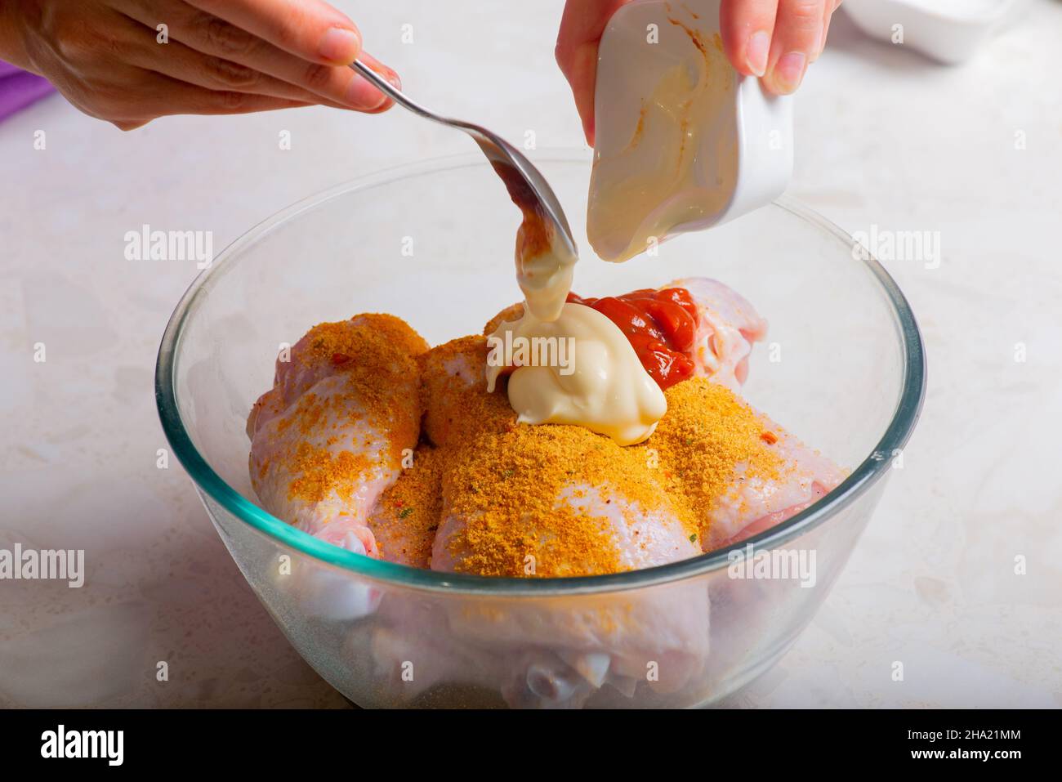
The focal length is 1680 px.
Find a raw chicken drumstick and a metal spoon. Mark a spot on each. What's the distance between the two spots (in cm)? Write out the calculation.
Raw chicken drumstick: at (336, 427), depth ≈ 54.9 cm
Metal spoon: at (499, 158), depth ≈ 52.9 cm
Difference across the image ≈ 10.1 cm
Depth difference = 54.9 - 52.9 = 2.0 cm
Straight-line distance = √(difference across the image² + depth difference²) = √(10.1² + 2.0²) = 10.3 cm
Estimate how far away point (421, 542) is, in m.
0.537
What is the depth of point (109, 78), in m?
0.554
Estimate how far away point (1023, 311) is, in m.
0.717
